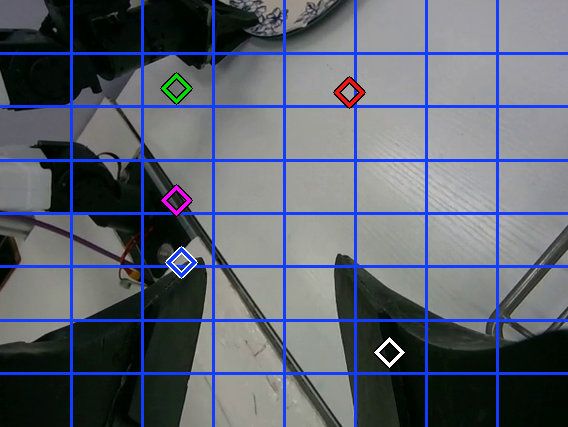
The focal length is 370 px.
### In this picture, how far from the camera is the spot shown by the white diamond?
0.074 metres

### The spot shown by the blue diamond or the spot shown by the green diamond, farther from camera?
The spot shown by the green diamond

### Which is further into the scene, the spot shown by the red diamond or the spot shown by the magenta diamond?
The spot shown by the magenta diamond

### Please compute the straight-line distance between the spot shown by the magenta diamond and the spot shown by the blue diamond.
0.089 metres

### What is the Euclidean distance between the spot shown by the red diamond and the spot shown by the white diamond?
0.354 metres

